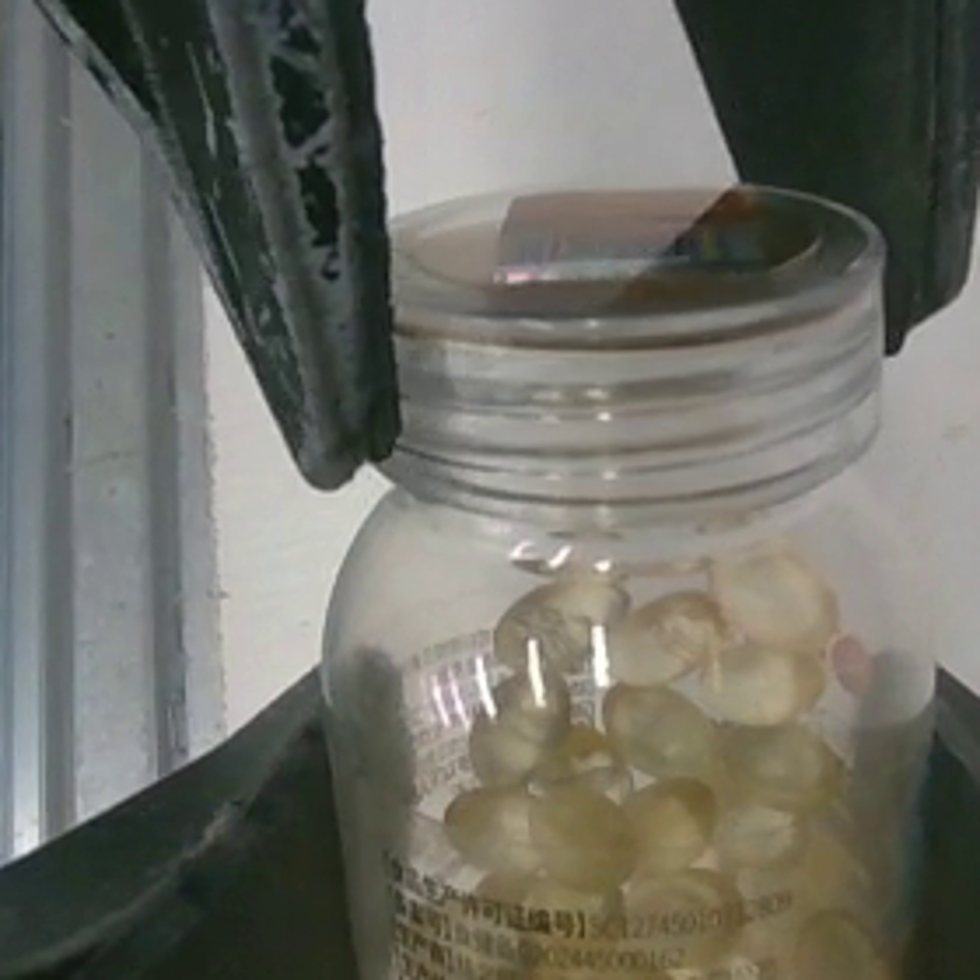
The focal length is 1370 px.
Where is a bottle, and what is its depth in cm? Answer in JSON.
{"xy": [628, 663], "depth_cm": 9.4}
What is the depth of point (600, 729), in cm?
9.5
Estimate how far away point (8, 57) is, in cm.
40.9
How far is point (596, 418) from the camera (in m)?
0.09
